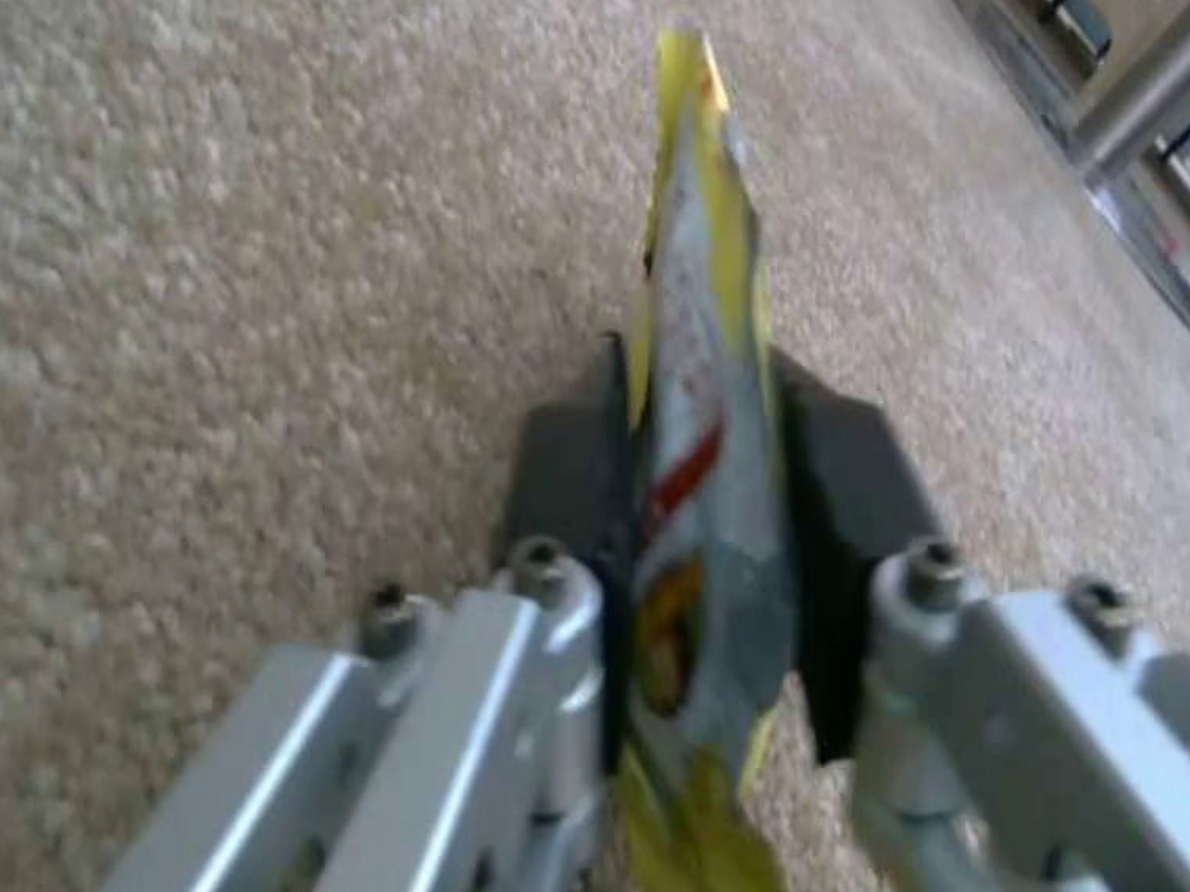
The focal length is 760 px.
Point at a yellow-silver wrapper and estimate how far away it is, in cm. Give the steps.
Location: (697, 247)
Endpoints: (634, 464), (785, 463)
Size in the image = √((785 - 634)² + (464 - 463)²) = 151 px
Real size ≈ 2.2 cm
Distance from the camera = focal length · real size / size in the image = 760 · 2.2 / 151 = 11.1 cm
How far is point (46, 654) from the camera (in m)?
0.080
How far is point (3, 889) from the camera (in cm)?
7.0
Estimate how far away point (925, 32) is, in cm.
64.1
